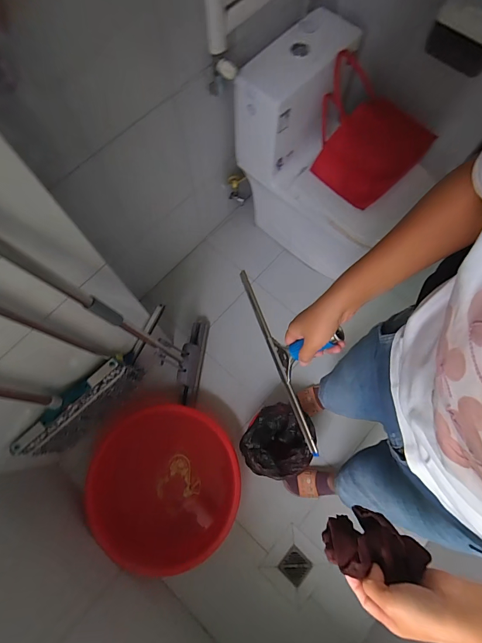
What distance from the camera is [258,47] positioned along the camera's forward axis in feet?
3.595

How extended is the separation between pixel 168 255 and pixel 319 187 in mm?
747

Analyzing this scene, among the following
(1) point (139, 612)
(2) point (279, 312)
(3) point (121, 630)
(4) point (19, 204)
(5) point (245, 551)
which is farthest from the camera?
(2) point (279, 312)

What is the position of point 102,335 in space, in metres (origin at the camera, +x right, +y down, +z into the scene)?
(-0.403, 0.042, 0.958)

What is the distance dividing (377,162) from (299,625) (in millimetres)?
1632

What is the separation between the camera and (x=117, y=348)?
108.8 cm

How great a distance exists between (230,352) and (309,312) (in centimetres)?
105.7

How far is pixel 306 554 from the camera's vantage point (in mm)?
1270

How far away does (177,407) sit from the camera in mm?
1261

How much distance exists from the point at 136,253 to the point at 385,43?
48.33 inches

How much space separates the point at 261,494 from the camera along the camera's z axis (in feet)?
4.297

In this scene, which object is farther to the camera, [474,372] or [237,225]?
[237,225]

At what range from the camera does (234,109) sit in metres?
1.186

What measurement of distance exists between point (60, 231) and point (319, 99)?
969mm

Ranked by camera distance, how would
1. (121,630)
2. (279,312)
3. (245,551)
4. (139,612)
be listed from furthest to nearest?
(279,312) → (245,551) → (139,612) → (121,630)

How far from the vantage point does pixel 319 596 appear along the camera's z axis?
4.011 feet

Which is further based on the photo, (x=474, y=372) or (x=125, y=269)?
(x=125, y=269)

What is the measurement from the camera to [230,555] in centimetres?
127.3

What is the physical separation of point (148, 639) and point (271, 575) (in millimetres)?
466

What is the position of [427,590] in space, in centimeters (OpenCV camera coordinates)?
(21.2, 30.6, 37.7)

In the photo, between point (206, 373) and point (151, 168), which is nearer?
point (151, 168)

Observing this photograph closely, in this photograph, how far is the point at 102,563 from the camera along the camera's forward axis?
1133mm

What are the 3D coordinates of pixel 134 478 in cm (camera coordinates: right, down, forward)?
(-40.1, 59.0, 124.2)
